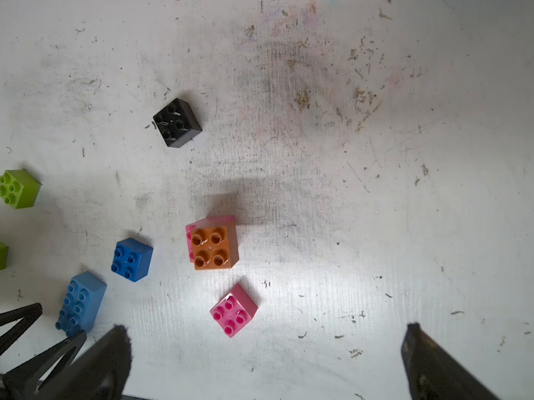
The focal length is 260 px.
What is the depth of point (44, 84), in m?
0.304
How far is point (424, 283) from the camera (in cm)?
22.7
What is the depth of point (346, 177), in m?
0.236
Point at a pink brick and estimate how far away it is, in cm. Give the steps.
Pixel: (234, 310)
Opposite edges: (219, 324), (249, 297)
Size in pixels = √((249 − 219)² + (324 − 297)²) = 40 px
Physical size ≈ 3.7 cm
Depth = focal length × physical size ÷ size in pixels = 260 × 3.7 ÷ 40 = 24.1 cm
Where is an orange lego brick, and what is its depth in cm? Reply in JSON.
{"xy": [214, 244], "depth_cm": 20.2}
